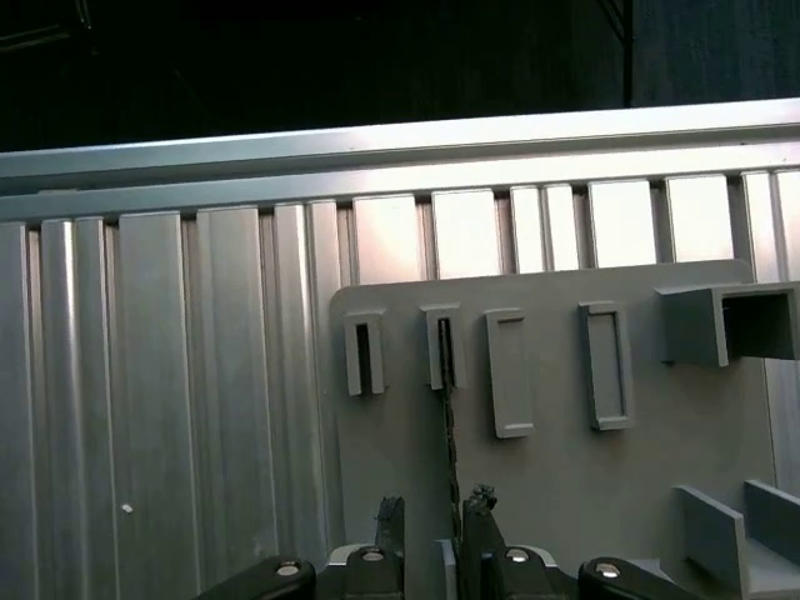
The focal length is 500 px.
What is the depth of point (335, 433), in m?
0.243
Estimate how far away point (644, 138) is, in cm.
25.1
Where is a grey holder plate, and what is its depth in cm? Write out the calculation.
Pixel: (584, 430)
Opposite edges: (340, 449), (768, 418)
Size in the image = √((768 - 340)² + (449 - 418)²) = 429 px
True size ≈ 20.9 cm
Depth = focal length · true size / size in the image = 500 · 20.9 / 429 = 24.4 cm
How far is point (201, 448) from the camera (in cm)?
24.3
